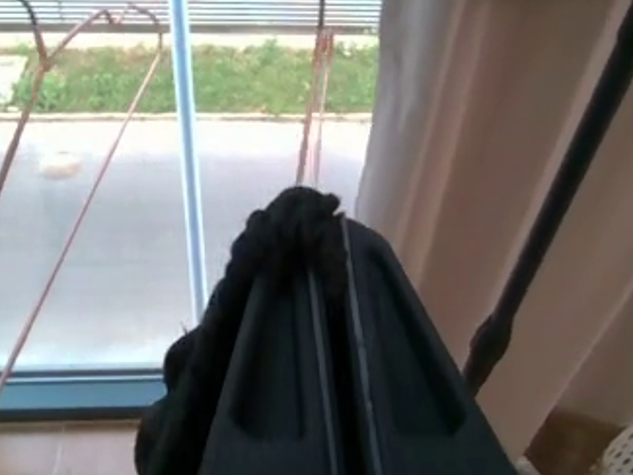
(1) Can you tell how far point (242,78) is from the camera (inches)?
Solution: 35.6 in
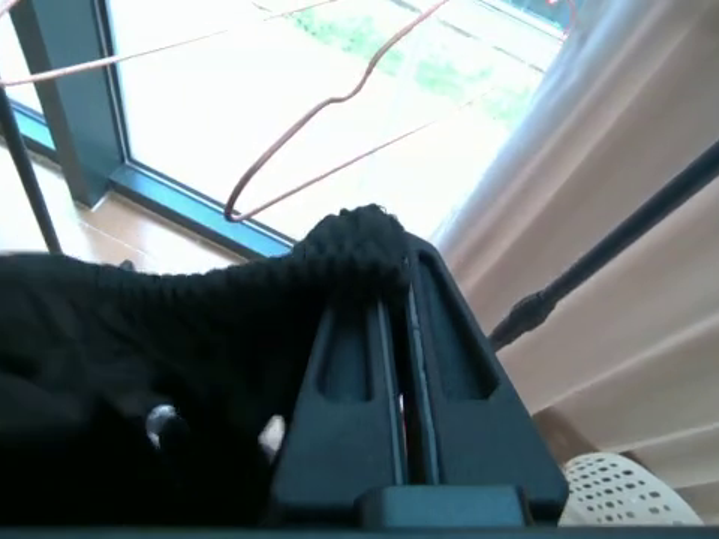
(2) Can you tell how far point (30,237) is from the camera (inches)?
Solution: 50.0 in
